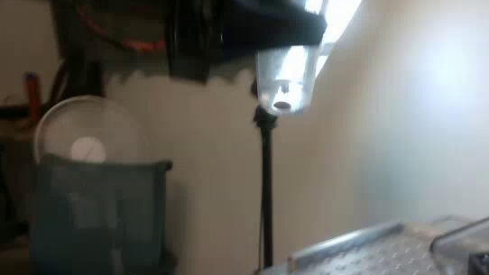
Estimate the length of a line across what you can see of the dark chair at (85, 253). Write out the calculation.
Actual size ≈ 39.2 cm
Endpoints: (31, 253), (165, 253)
Size in pixels = 165 - 31 = 134 px
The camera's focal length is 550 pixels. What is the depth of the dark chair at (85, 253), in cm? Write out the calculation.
Depth = focal length * actual size / size in pixels = 550 * 39.2 / 134 = 160.9 cm
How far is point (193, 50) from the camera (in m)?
0.293
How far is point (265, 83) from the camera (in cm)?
38.7
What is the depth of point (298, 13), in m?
0.329
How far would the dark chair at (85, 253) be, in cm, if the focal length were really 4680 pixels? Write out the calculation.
Depth = focal length * actual size / size in pixels = 4680 * 39.2 / 134 = 1369.1 cm
